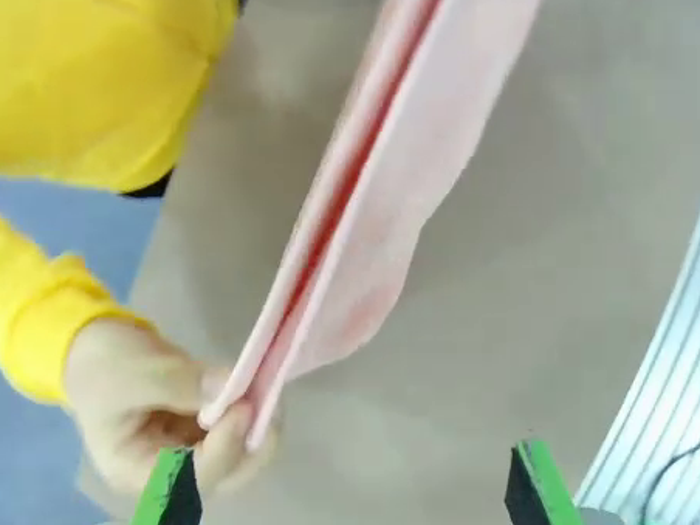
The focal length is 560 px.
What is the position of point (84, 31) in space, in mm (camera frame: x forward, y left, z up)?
(475, 257, 228)

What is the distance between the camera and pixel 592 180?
56.6 cm

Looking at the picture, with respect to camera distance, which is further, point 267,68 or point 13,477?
point 13,477

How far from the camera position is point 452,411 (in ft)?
1.95

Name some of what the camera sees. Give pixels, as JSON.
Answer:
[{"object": "towel", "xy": [372, 183]}]

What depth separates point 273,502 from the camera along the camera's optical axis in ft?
2.10

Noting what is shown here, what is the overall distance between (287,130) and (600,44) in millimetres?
378

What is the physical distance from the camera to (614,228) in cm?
55.9

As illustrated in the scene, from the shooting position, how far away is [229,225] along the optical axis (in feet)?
2.17

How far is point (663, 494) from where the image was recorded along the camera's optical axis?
2.146 ft

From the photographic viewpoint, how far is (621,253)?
55.6 centimetres

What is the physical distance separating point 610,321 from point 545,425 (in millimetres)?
133

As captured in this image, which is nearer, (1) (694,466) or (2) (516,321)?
(2) (516,321)

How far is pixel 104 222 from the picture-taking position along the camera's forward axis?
1723mm

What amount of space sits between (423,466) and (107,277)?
142.6 centimetres

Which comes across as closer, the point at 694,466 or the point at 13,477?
the point at 694,466

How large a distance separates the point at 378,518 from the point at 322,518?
0.07 meters

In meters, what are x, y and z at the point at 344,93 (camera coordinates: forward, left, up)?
(0.633, 0.007, 0.196)
